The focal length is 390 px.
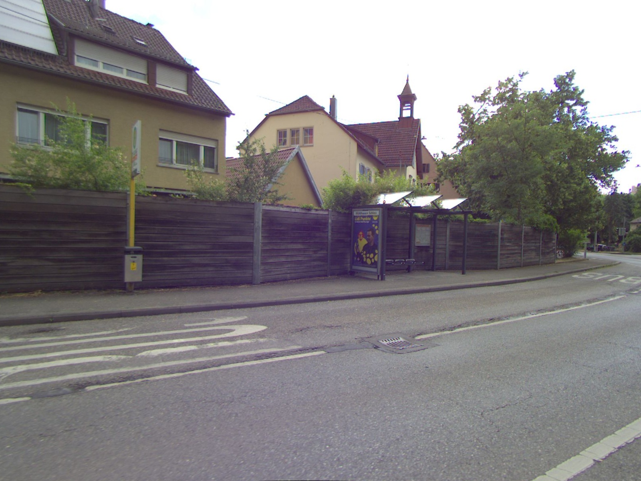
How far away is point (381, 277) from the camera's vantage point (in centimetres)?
1209

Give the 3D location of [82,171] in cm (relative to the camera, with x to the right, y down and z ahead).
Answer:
(-536, -148, 873)

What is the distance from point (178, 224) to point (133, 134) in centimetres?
222

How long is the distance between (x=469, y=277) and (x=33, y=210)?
1194 cm

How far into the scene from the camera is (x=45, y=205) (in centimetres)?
772

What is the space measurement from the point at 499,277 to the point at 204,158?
44.6 feet

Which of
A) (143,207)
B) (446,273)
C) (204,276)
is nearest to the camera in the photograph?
(143,207)

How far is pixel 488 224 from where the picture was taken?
17806mm

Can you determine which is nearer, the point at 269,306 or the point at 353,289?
the point at 269,306

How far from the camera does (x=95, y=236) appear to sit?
27.0ft

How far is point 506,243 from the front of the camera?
1907 cm

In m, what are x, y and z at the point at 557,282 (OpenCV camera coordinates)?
(8.20, 1.41, 13.89)

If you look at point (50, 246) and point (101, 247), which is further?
point (101, 247)

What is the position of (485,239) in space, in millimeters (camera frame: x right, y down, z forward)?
(7340, -23, 17806)

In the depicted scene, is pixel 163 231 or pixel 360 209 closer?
pixel 163 231

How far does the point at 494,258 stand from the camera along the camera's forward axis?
1804 cm

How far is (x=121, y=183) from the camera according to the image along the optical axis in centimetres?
907

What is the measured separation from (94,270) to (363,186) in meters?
8.28

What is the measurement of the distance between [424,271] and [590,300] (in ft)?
16.4

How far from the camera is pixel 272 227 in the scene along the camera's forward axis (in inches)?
424

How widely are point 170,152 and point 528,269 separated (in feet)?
52.4

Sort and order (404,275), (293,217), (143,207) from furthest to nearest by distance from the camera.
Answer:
(404,275) > (293,217) > (143,207)

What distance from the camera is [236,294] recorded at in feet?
27.7
